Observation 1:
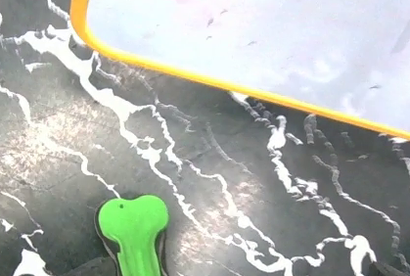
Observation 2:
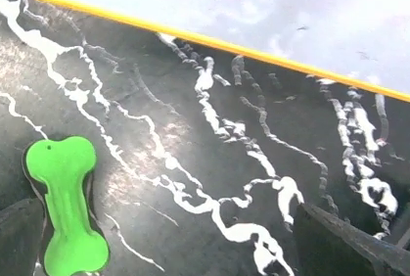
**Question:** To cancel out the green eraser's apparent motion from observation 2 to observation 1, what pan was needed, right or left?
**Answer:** right

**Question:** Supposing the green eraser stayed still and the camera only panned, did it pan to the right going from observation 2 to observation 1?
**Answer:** no

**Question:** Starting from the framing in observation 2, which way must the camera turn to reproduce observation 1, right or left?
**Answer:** left

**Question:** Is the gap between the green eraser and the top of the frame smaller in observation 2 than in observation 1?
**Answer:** yes

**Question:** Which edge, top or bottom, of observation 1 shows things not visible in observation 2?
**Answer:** top

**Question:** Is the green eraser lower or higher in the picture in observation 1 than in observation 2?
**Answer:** lower

